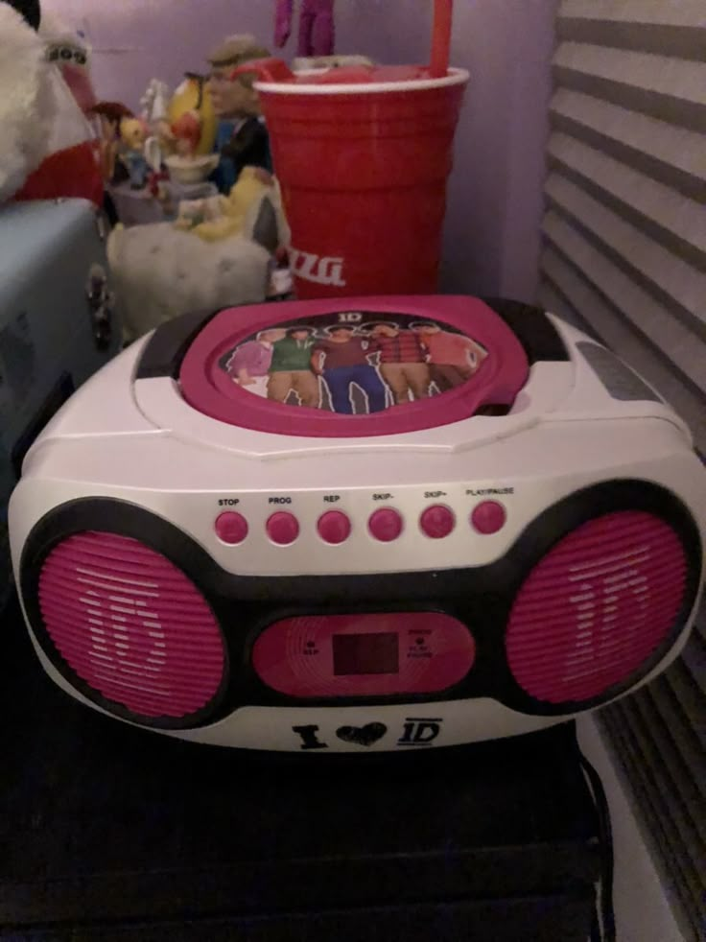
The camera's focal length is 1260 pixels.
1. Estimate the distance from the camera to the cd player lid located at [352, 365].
about 51.8 cm
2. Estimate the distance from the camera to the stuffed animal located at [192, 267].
about 73.9 cm
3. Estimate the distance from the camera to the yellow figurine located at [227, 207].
about 80.0 cm
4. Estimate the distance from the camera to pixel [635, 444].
about 46.3 cm
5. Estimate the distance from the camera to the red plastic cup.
about 64.9 cm
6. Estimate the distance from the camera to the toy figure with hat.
about 85.1 cm
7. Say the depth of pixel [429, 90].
about 62.5 cm
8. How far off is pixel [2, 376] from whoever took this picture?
about 52.7 cm
